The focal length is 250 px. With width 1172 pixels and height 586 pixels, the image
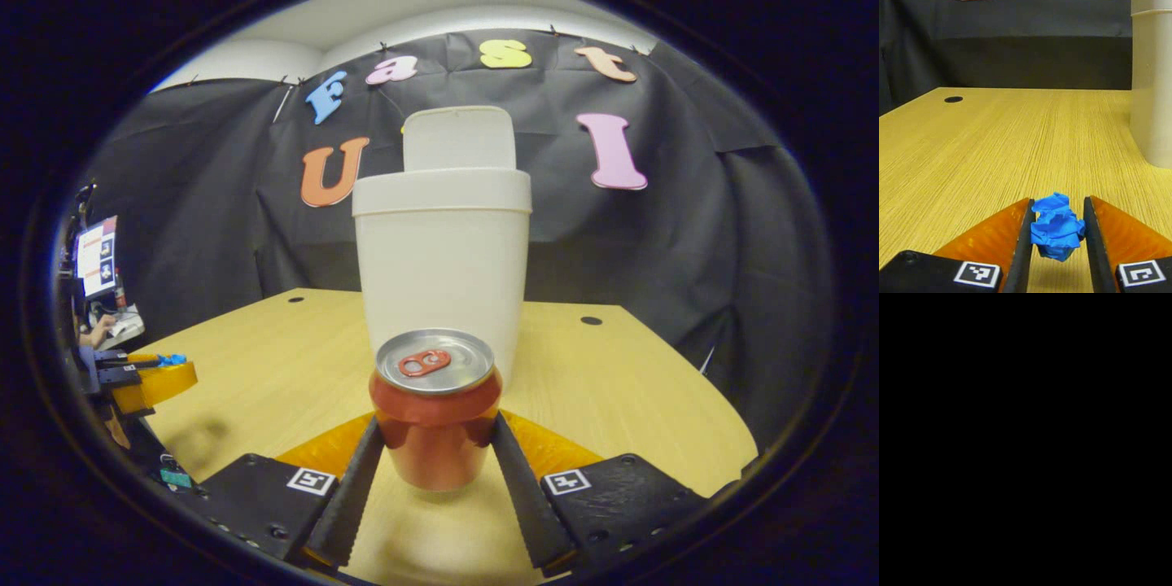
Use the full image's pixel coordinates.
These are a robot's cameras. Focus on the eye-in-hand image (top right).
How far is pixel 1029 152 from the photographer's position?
36.7 cm

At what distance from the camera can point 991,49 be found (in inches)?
26.21

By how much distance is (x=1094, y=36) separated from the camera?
576mm

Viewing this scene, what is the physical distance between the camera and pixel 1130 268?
0.074m

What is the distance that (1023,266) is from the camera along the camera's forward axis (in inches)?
3.76

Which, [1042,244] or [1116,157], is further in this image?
[1116,157]

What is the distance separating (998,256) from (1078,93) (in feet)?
1.932

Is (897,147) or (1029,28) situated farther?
(1029,28)

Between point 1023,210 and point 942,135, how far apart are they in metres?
0.327

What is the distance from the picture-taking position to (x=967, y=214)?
0.254 metres

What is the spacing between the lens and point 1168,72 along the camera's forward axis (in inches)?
9.18

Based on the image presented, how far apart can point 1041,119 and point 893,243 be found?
0.366m

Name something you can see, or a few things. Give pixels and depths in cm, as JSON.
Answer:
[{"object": "table", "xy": [942, 164], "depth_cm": 34.4}, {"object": "crumpled paper", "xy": [1056, 226], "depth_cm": 12.9}]

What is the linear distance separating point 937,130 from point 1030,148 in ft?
0.627

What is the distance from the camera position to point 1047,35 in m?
0.609

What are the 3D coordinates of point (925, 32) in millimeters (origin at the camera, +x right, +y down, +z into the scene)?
(-344, -399, 678)

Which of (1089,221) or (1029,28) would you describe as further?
(1029,28)

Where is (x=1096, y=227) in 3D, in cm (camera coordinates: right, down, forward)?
(3.5, 4.9, 11.8)
